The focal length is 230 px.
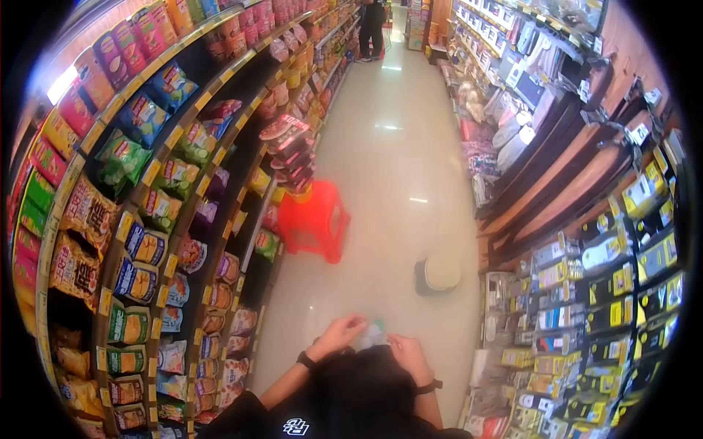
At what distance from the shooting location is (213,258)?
0.903 meters

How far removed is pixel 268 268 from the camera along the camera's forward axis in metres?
1.431

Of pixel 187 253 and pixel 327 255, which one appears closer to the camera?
pixel 187 253

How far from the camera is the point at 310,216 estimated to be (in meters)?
1.292

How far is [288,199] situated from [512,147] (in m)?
1.441

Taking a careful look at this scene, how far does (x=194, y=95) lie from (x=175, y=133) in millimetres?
233

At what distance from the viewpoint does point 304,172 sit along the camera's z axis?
3.372 ft

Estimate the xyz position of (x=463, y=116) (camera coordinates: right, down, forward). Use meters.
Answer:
(1.203, -1.042, 1.990)

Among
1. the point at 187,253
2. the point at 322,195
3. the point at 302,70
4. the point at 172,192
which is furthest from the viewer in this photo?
the point at 302,70

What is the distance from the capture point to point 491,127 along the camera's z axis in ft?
6.049

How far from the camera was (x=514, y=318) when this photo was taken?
96.3cm

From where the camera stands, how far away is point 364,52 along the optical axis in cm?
291.4

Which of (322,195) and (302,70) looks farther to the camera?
(302,70)

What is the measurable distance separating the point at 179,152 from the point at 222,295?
72.9 cm

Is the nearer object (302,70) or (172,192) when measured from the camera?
(172,192)

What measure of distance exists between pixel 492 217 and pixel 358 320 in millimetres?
1325

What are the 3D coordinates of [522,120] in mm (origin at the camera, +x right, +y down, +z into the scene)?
(1155, -628, 1066)

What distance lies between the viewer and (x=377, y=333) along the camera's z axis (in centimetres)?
125.6

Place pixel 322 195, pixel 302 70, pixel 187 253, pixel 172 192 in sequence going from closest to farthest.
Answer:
1. pixel 172 192
2. pixel 187 253
3. pixel 322 195
4. pixel 302 70

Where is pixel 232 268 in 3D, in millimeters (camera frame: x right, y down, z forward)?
(-610, 281, 1032)

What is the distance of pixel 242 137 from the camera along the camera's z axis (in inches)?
47.48

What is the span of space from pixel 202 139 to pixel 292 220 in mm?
728

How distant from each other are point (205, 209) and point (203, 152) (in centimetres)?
29.7
